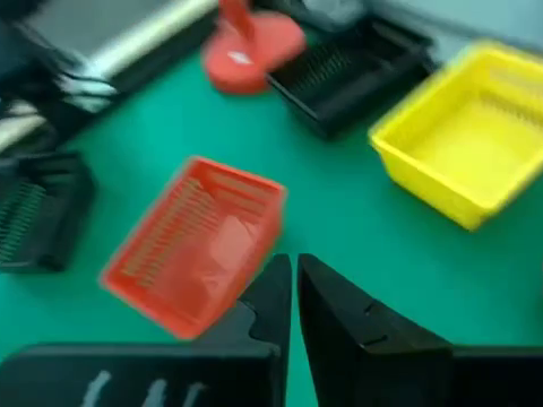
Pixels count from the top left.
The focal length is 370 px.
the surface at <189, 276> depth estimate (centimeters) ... 35.3
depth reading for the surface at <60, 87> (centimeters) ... 49.3
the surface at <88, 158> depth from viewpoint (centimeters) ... 48.8
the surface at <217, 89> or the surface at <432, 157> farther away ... surface at <217, 89>
